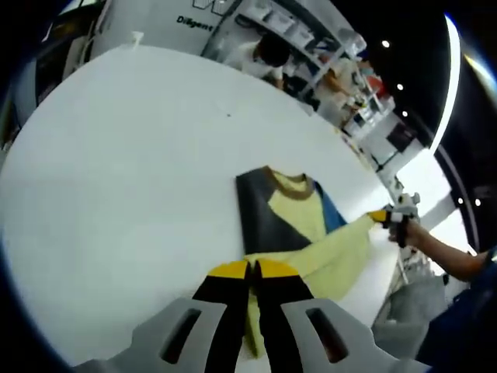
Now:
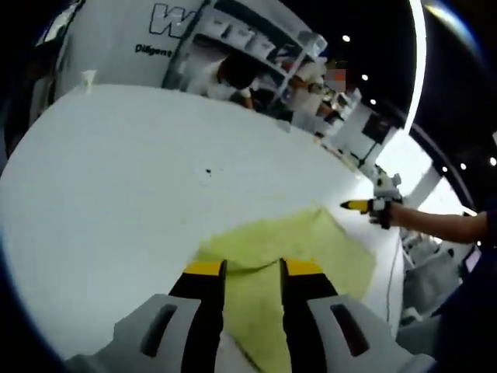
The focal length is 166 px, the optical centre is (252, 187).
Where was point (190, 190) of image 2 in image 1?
[183, 74]
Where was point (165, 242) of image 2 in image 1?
[168, 82]
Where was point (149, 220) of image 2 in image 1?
[162, 76]
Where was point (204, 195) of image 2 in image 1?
[189, 76]
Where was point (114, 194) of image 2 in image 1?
[146, 67]
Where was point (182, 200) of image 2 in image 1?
[178, 75]
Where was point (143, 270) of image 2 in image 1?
[154, 86]
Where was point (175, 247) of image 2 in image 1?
[171, 84]
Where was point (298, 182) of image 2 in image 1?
[245, 91]
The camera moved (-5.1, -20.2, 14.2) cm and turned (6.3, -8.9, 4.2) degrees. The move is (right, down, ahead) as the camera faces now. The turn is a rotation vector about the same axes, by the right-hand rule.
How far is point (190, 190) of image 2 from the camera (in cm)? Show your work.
In image 1: (183, 74)
Lens distortion: too large to triangulate
Depth by eye ≈ 17.0 cm
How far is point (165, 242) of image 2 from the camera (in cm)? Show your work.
In image 1: (168, 82)
Lens distortion: too large to triangulate
Depth by eye ≈ 12.7 cm
